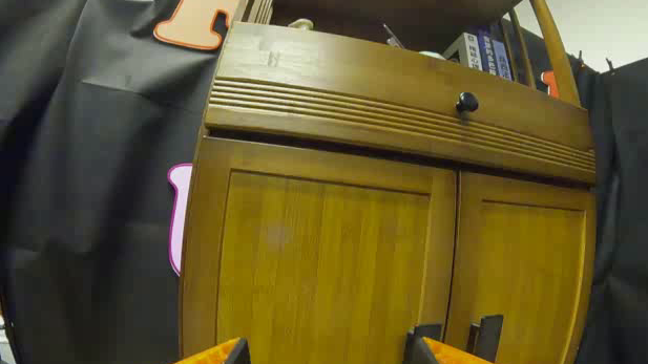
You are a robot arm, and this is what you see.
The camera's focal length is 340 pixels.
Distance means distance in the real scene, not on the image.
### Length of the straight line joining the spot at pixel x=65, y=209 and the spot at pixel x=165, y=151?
10.4 in.

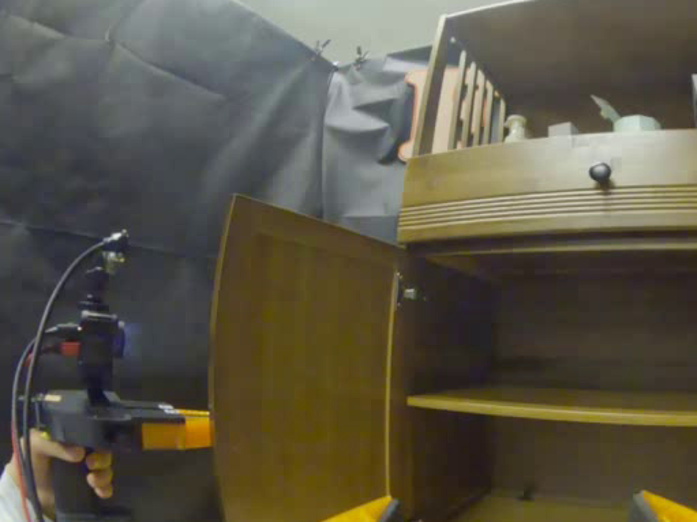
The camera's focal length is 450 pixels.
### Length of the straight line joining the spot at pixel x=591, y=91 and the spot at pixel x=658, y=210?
24.9 in.

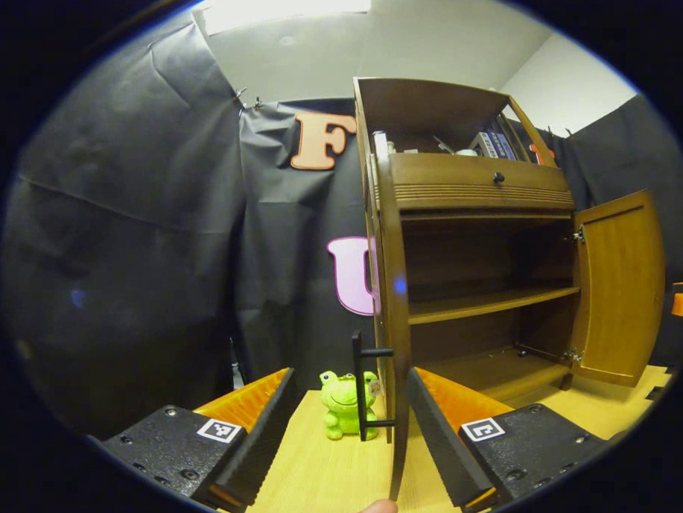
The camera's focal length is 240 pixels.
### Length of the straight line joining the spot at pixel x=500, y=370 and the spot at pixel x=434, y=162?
26.6 in.

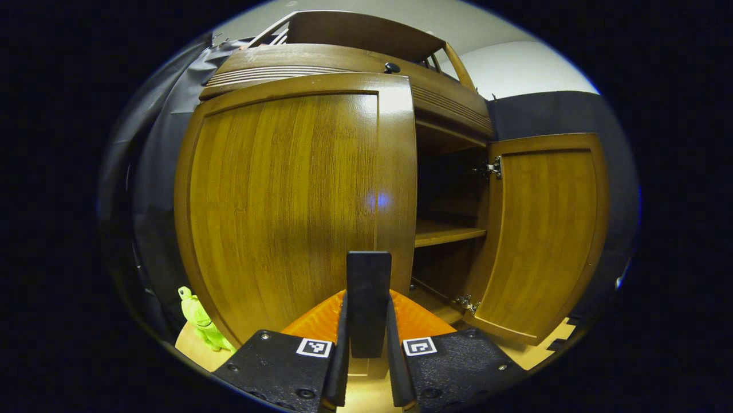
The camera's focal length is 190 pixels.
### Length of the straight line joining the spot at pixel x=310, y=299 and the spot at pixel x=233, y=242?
3.7 in.

